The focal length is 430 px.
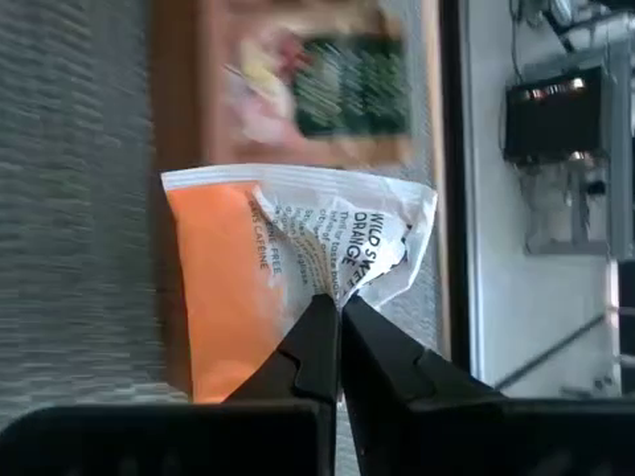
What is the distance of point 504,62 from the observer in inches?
96.62

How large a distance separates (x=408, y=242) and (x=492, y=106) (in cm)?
249.9

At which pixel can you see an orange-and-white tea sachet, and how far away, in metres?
[294,251], 0.106 metres

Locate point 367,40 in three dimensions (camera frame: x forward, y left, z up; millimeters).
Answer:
(183, -21, 84)

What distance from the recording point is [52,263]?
0.149 metres

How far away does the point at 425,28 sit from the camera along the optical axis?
1.100 ft

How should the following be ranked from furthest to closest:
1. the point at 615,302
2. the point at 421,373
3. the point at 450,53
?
the point at 615,302 → the point at 450,53 → the point at 421,373

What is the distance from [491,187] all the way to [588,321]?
1.792m

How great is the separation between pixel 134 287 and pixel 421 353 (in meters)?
0.133

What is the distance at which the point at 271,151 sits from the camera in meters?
0.177

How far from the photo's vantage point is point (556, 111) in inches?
92.29

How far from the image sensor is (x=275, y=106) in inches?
6.92

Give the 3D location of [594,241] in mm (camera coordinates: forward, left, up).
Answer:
(2437, -1537, -19)

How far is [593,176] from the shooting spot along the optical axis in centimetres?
246.7

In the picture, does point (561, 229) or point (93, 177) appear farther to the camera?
point (561, 229)

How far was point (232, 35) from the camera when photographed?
16.1 cm

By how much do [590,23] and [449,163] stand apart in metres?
3.124

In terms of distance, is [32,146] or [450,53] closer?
[32,146]
